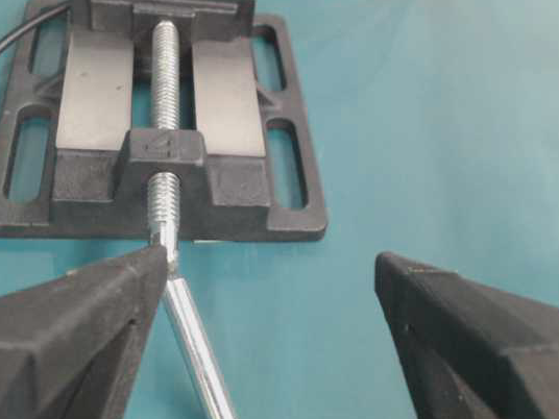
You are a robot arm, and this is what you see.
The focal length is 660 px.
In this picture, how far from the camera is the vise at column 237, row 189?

Maybe 31 cm.

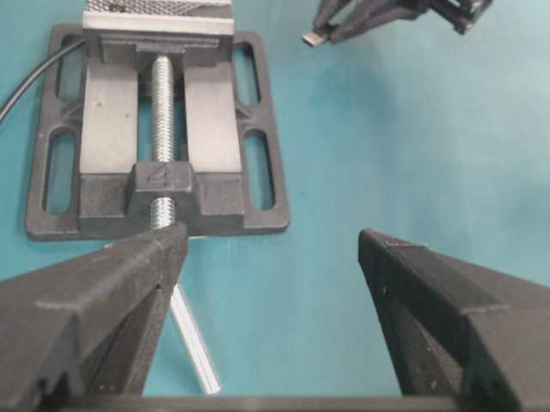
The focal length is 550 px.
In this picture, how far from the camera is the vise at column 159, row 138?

Maybe 33 cm.

